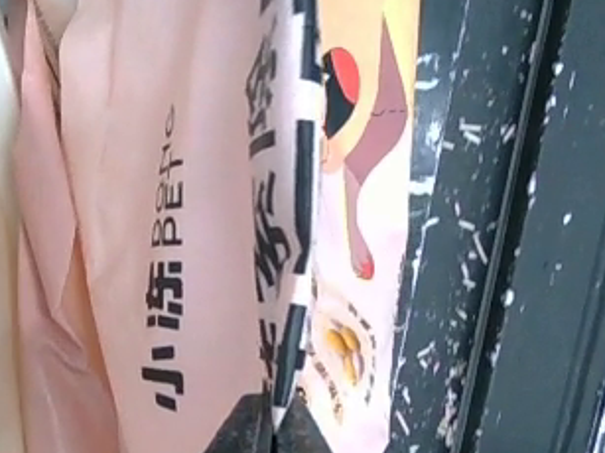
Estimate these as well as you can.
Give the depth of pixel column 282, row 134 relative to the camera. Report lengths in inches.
It's about 5.2 inches away.

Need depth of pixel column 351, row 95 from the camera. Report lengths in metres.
About 0.228 metres.

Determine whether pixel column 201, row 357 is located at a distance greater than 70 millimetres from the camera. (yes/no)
yes

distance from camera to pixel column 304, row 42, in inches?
5.2 inches, roughly.

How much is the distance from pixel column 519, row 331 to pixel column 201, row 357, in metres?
I'd say 0.216 metres.

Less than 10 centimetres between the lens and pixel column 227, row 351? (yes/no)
no

